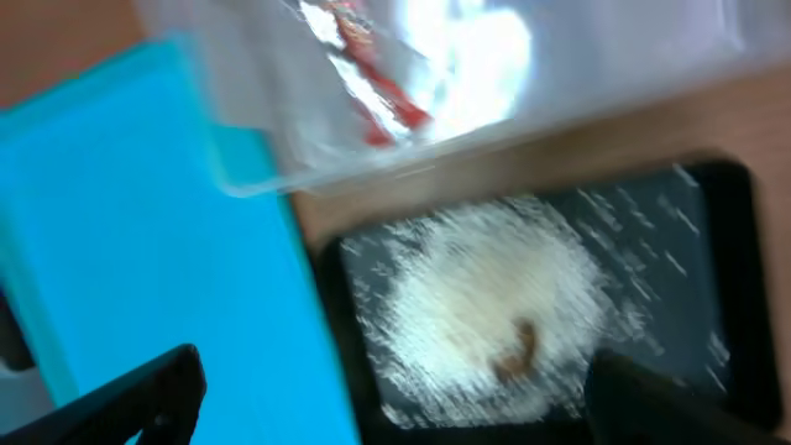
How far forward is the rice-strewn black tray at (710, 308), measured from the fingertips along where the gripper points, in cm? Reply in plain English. Counting only the direction the gripper points, the rice-strewn black tray at (710, 308) is ahead of the jaw tips by 14.9 cm.
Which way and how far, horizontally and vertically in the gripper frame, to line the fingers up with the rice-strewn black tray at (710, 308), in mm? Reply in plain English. Aligning the claw with the rice-strewn black tray at (710, 308) in the tool frame takes 214 mm right and 94 mm down.
